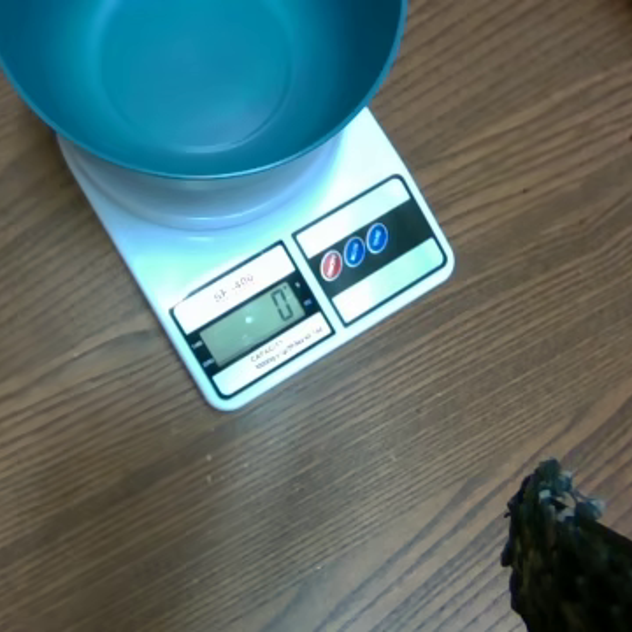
1. Distance from the end of the fingers to the scale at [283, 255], please. In millimetres, please. Reply in plain English.
The gap from the gripper tips to the scale is around 207 mm.
2. What is the forward (approach-axis) distance from the jaw tips to the red button? In millimetres, please. Reply in plain English.
In the pointing direction, the distance still to close between the jaws and the red button is 206 mm.
3. Exercise: find the lateral displacement from the fingertips to the red button. In millimetres, please. Reply in plain English.
The side offset from the fingertips to the red button works out to 47 mm to the right.
